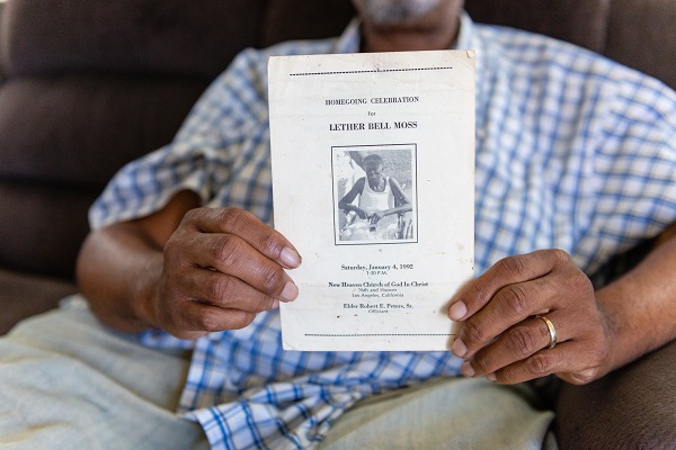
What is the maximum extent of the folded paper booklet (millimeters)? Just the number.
212
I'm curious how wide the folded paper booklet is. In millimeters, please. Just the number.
144
